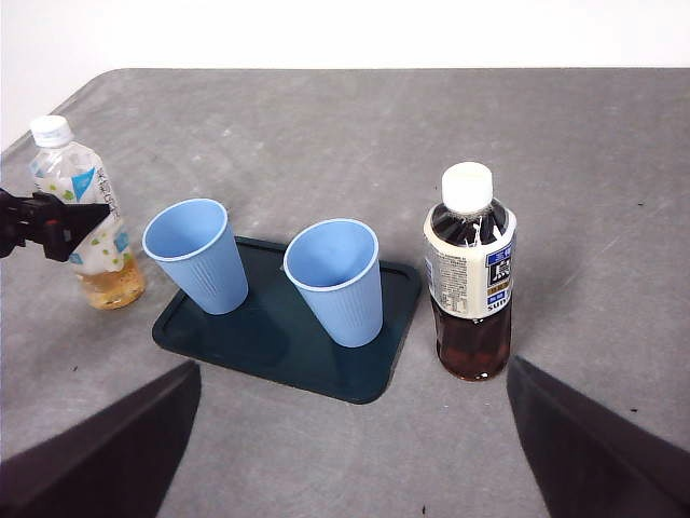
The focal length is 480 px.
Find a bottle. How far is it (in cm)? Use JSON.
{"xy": [68, 172], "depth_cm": 45.1}
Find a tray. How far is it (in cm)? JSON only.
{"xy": [272, 339], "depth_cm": 49.5}
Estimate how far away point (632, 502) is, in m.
0.076
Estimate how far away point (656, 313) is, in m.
0.440
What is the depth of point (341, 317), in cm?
42.8
